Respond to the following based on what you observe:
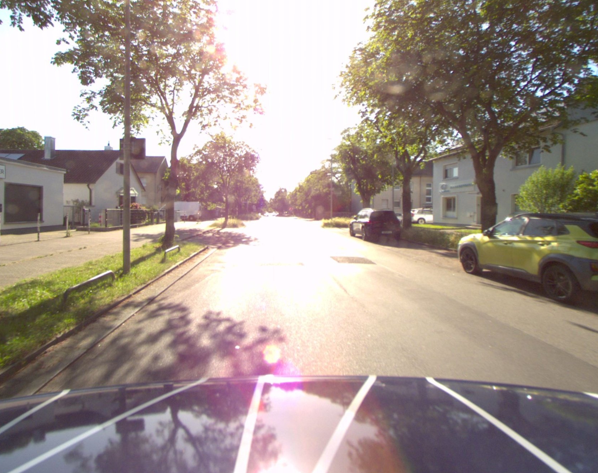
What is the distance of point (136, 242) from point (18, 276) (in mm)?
7159

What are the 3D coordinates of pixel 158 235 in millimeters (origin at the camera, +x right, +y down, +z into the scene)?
(-7942, -43, 17305)

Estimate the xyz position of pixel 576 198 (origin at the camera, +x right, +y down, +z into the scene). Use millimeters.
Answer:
(12397, -1812, 16412)

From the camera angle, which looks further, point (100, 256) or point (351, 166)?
point (351, 166)

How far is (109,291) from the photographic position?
5.63 meters

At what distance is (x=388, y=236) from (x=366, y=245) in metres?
1.89

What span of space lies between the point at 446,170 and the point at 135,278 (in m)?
29.1

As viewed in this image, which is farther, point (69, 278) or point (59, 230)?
point (59, 230)

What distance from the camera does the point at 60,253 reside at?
10.1 metres

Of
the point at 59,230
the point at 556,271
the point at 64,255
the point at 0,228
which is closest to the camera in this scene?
the point at 556,271

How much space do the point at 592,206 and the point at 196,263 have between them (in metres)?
17.4

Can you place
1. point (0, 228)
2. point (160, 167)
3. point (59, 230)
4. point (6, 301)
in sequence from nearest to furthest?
point (6, 301), point (0, 228), point (59, 230), point (160, 167)

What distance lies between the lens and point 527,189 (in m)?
21.6

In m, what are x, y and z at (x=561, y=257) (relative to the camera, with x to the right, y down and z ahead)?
(4.49, 0.33, 6.33)

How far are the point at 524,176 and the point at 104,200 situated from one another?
2809cm

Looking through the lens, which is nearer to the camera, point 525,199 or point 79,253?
point 79,253

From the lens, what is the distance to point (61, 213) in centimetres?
1739

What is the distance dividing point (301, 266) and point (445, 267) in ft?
14.2

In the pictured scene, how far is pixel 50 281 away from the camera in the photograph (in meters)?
6.37

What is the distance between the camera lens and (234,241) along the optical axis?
53.8ft

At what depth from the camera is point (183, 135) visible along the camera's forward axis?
36.4 feet

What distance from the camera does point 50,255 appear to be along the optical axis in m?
9.63

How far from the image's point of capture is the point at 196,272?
865 cm
